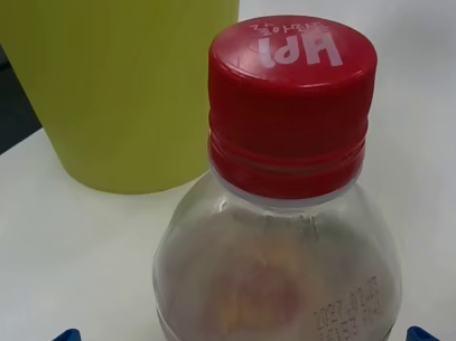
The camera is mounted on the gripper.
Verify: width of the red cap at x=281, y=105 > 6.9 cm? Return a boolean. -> false
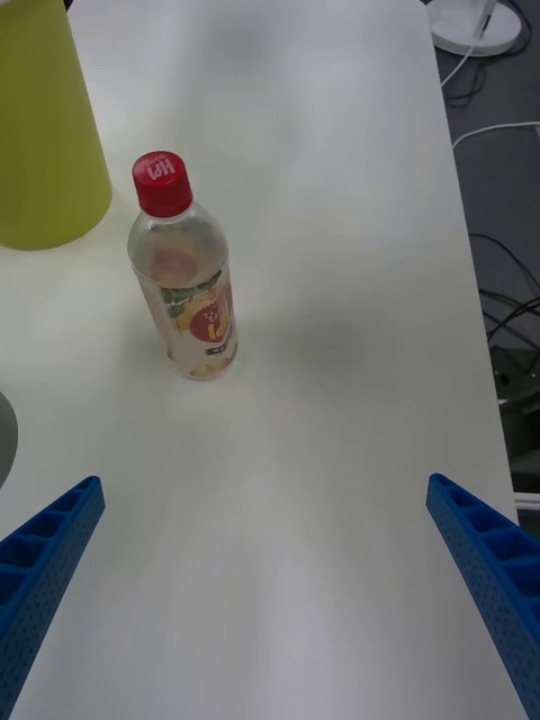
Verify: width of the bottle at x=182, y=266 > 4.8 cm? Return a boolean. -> true
